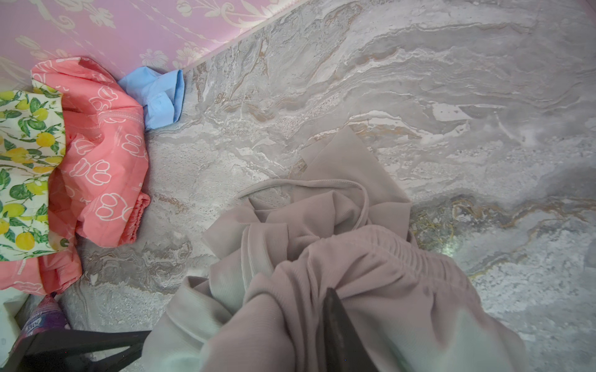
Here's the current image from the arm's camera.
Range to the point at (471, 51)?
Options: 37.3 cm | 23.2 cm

23.2 cm

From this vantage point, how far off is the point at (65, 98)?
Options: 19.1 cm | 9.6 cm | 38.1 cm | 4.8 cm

38.1 cm

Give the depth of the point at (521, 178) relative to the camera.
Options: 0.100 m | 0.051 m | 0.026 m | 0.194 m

0.194 m

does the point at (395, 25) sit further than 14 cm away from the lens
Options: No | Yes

Yes

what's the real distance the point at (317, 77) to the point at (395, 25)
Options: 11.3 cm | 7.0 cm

11.3 cm

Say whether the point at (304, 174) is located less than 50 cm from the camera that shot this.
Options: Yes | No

Yes

